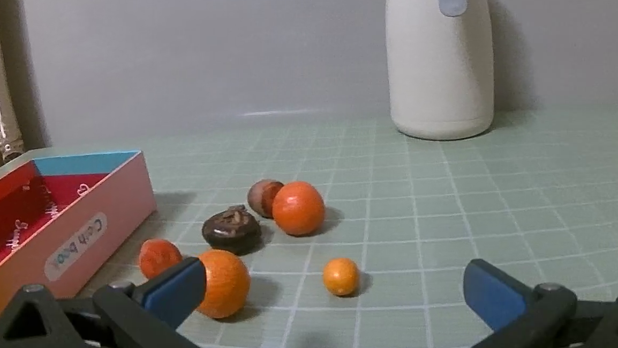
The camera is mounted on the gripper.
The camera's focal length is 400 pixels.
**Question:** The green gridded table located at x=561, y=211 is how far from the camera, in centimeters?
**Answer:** It's roughly 27.1 cm from the lens.

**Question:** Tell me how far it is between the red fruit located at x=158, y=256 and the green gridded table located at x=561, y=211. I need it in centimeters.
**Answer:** The distance is about 29.1 cm.

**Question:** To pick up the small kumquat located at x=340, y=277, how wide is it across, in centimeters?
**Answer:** Maybe 2.1 cm.

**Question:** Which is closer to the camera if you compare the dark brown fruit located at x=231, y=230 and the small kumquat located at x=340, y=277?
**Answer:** The nearer one is the small kumquat.

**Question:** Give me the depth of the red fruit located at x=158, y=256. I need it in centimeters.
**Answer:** 23.6 cm from the camera.

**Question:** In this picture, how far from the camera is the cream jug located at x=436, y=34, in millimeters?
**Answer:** Its depth is about 394 mm.

